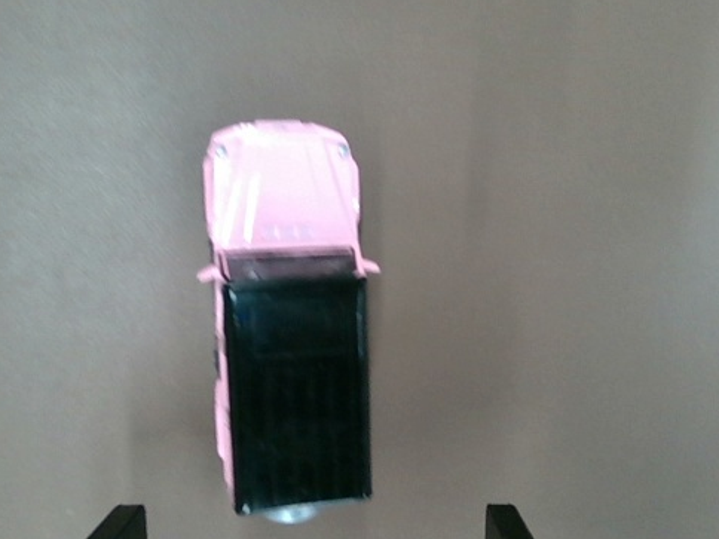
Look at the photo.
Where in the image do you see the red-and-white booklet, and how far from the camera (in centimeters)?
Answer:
not in frame
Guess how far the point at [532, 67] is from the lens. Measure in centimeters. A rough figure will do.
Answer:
23
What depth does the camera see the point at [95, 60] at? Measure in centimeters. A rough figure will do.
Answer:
19
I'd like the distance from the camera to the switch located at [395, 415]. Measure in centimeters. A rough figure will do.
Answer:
no switch in view
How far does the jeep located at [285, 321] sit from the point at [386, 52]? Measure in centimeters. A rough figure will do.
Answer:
11
